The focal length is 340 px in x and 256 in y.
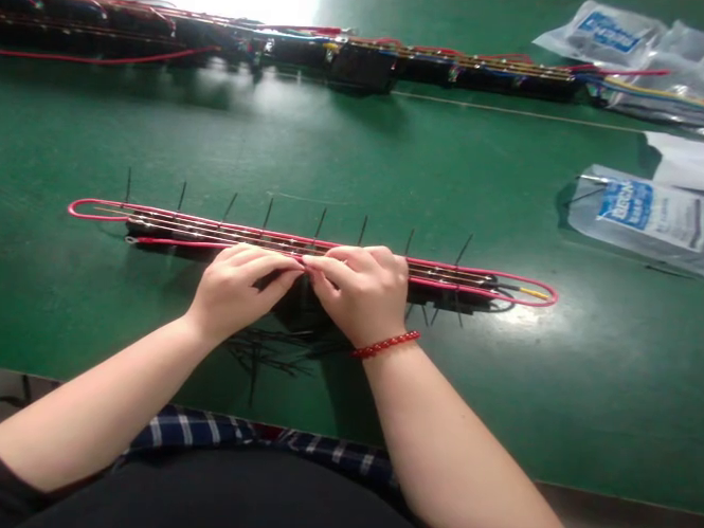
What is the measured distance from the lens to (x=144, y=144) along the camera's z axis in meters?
0.41

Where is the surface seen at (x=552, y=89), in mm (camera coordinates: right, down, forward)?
(300, -359, 583)

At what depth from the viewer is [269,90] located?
0.50 meters

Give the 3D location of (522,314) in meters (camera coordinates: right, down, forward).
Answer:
(0.180, 0.073, 0.422)

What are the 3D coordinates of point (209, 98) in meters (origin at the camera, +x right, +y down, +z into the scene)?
(-0.212, -0.330, 0.462)

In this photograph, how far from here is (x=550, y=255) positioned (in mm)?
468

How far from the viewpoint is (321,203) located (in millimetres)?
424

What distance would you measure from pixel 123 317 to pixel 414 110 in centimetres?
54.3

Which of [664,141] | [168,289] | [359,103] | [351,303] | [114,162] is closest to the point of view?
[351,303]

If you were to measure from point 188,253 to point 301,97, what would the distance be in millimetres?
365

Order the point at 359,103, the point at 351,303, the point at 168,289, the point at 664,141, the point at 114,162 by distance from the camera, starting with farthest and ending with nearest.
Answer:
the point at 664,141 > the point at 359,103 > the point at 114,162 > the point at 168,289 > the point at 351,303

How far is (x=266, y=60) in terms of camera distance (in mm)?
513

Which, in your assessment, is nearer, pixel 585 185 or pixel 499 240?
pixel 499 240

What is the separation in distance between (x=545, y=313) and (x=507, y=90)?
0.46m

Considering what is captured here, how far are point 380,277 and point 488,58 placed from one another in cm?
50.7

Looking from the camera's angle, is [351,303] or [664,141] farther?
[664,141]

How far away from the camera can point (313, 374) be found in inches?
13.65

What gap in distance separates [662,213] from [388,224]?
12.69 inches

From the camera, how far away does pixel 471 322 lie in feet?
1.32

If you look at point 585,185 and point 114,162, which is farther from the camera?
point 585,185

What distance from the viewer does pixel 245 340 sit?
34.2 centimetres

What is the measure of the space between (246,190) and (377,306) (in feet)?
0.83

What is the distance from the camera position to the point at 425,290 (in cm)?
40.4
